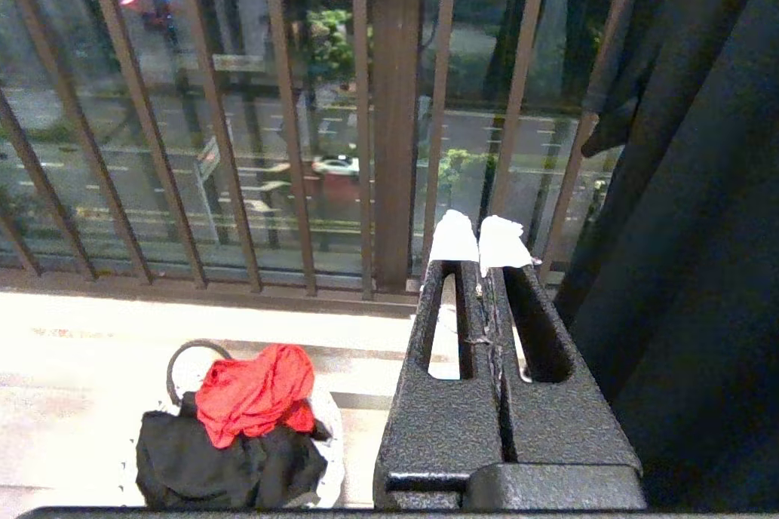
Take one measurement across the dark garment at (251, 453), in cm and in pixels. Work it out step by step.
Physical span ≈ 31.2 cm
Endpoints: (136, 453), (319, 453)
Span in the image = 319 - 136 = 183 px
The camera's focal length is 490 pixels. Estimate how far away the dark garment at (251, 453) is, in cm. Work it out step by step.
Depth = focal length × physical span / span in the image = 490 × 31.2 / 183 = 83.5 cm
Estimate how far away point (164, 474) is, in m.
0.81
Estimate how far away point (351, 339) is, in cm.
112.0
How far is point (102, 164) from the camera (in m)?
0.98
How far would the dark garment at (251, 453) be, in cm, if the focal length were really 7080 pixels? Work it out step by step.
Depth = focal length × physical span / span in the image = 7080 × 31.2 / 183 = 1207.1 cm
